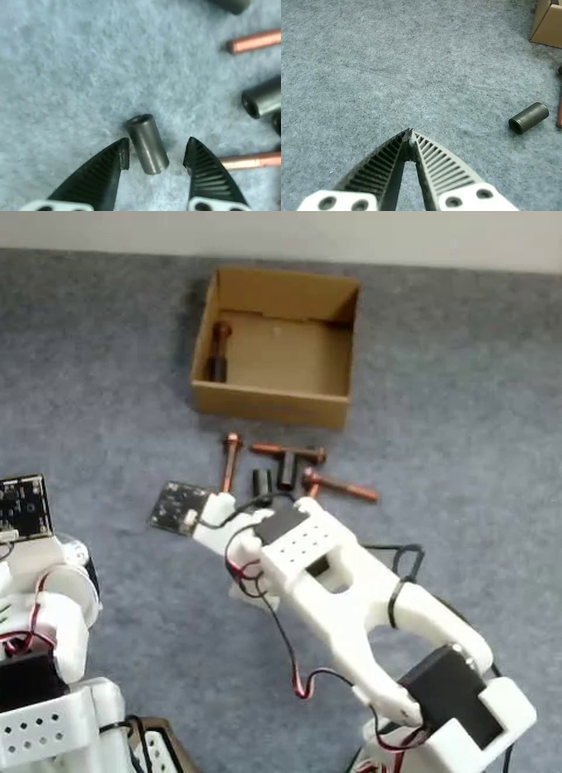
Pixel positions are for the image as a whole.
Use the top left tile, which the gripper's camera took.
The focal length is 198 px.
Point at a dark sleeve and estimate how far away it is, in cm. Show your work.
Pixel: (147, 142)
Endpoints: (136, 116), (160, 172)
Size in pixels = √((160 − 136)² + (172 − 116)²) = 61 px
Physical size ≈ 3.7 cm
Distance from the camera = focal length × physical size / size in pixels = 198 × 3.7 / 61 = 12.0 cm
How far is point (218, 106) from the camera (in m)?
0.131
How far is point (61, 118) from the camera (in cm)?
12.4
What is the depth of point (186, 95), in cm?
12.7
